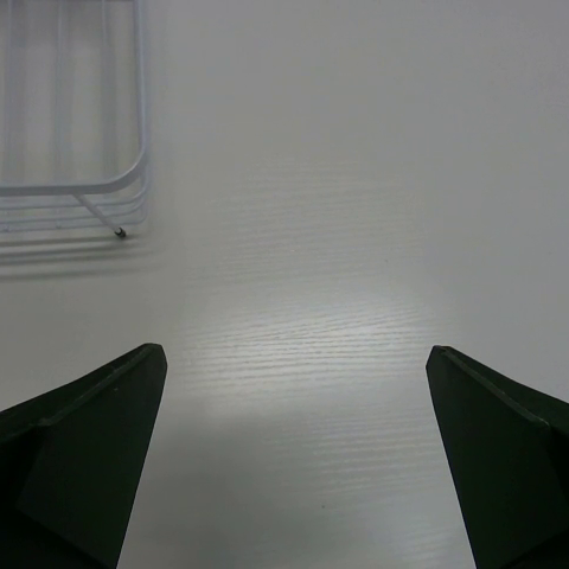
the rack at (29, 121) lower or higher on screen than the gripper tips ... Higher.
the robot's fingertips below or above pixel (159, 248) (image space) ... Below.
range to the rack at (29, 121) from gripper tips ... 289 millimeters.
